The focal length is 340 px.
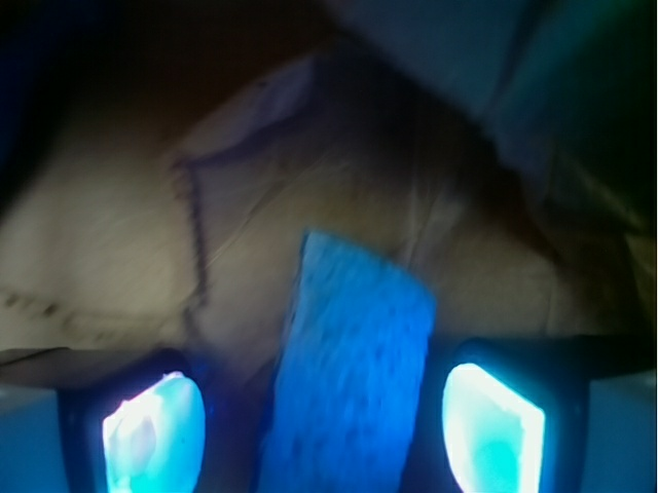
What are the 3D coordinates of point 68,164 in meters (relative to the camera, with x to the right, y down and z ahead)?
(-0.056, -0.020, 0.074)

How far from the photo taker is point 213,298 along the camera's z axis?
74mm

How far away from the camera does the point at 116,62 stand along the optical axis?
0.246 ft

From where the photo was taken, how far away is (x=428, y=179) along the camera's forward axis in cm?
8.0

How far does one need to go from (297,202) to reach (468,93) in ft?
0.161

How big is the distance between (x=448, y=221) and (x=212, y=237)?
54 millimetres

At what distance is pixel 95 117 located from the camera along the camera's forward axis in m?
0.074

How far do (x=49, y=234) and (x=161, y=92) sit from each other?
0.041 meters

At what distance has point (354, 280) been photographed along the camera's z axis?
7.4 centimetres

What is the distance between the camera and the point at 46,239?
7.3 centimetres

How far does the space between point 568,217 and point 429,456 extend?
0.066 m

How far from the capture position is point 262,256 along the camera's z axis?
75 millimetres

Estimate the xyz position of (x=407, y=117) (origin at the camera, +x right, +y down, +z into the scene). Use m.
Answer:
(0.023, -0.032, 0.080)

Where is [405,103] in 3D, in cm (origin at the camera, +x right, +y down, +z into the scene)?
(2.2, -3.6, 8.0)

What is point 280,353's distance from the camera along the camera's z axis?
0.248ft

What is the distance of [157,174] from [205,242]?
1.9cm

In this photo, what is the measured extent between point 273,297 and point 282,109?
4.3 cm

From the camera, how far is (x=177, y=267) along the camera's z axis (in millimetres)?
76
